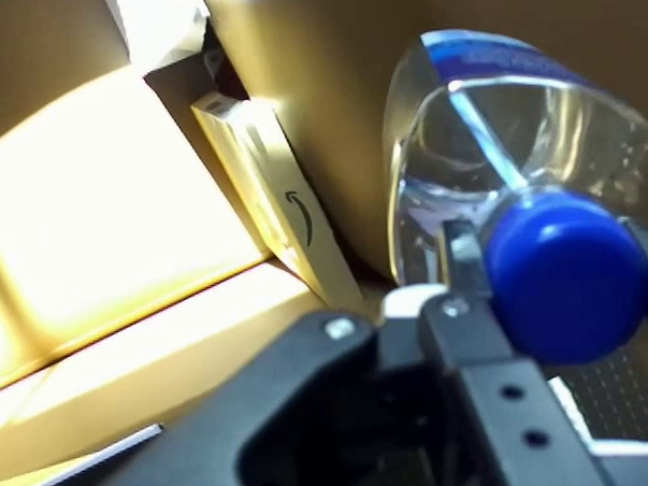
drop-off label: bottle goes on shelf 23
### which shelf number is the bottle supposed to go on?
shelf 23

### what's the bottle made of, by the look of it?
it looks like it's made of clear plastic.

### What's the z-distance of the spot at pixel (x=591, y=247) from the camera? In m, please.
0.141 m

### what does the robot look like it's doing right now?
it seems to be gripping a clear bottle by its top.

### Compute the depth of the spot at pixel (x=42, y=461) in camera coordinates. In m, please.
0.621 m

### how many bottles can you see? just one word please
one

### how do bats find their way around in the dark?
many bats make high-pitched sounds and listen for the echoes.

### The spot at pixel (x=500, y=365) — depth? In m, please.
0.104 m

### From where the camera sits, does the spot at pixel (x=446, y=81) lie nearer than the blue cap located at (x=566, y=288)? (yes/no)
no

